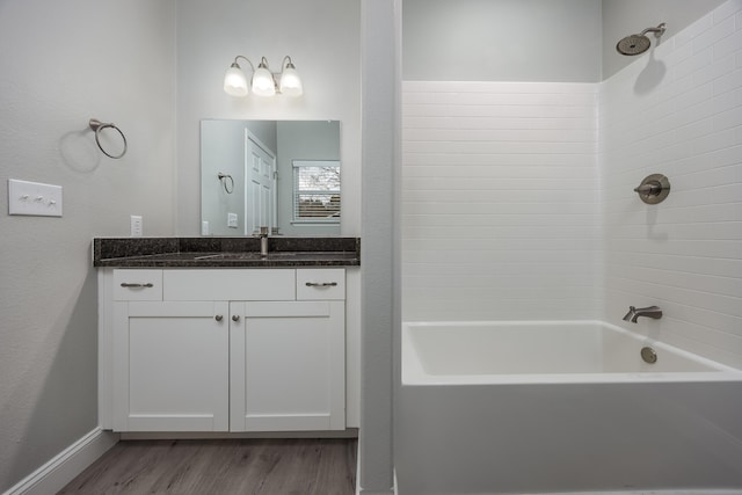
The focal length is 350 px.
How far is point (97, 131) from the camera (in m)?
1.569
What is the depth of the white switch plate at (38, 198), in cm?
127.6
